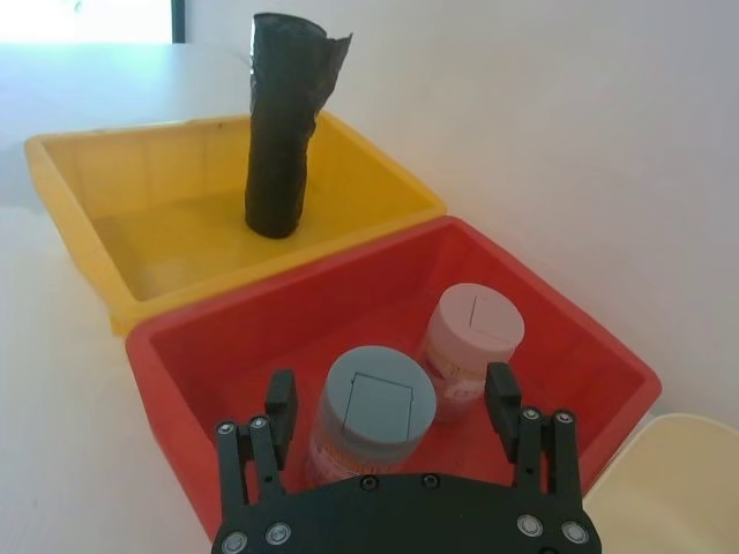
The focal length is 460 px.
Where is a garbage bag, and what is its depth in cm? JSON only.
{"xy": [286, 120], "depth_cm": 30.6}
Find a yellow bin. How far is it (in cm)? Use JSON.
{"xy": [80, 218], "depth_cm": 24.9}
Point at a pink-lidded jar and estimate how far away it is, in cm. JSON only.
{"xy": [471, 337], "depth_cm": 23.3}
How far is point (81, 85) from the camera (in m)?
0.490
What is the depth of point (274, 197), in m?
0.349
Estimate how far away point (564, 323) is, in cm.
28.7
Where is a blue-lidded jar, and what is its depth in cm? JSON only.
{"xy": [373, 410], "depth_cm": 18.5}
